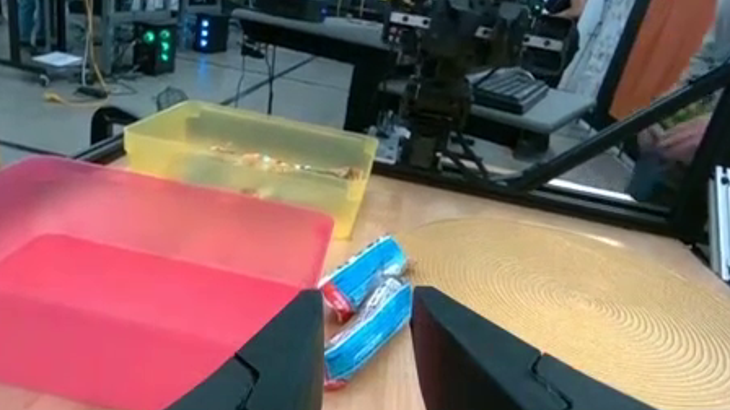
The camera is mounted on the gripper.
Input: Is it the case that the point at (646,114) is closer to the camera than the point at (207,342)? Yes or no?
Output: no
Input: What's the distance from my viewpoint to the point at (183,165)? Measure in cm.
Output: 51.3
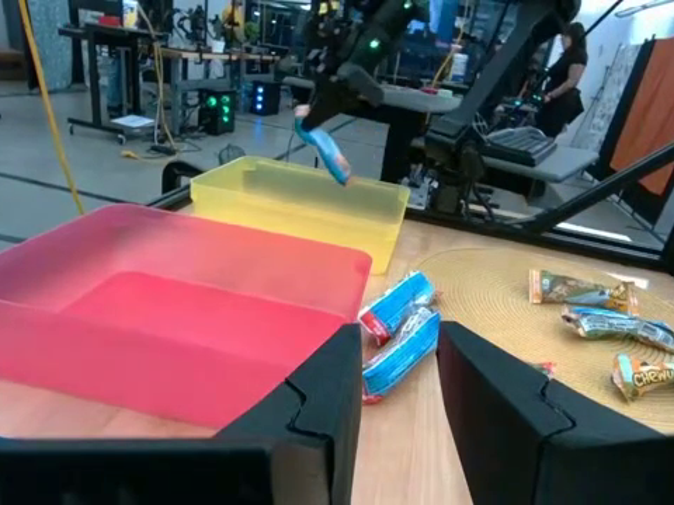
Input: Is it the case that the point at (150,124) is closer to the camera than the point at (90,174)? Yes or no?
Output: no
Input: What's the distance from my viewpoint to the point at (207,251)? Measure in cm.
Output: 43.2
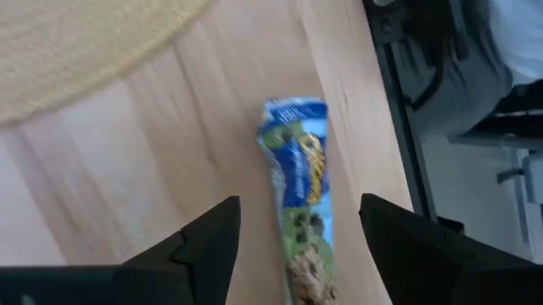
Input: Is it the case that the point at (366,213) is closer to the camera than the point at (321,283)? Yes or no?
Output: yes
Input: What's the distance from my viewpoint to the point at (43,18)? Measure in cm.
Output: 9.9
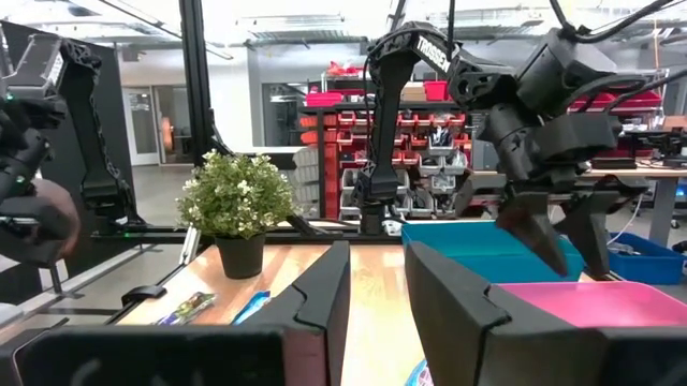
Input: Is it the case that the point at (390,82) is closer to the camera than the point at (98,218)? Yes or no?
Output: yes
Input: What's the distance from my viewpoint to the point at (305,52)? Measure in cm.
Output: 506.4
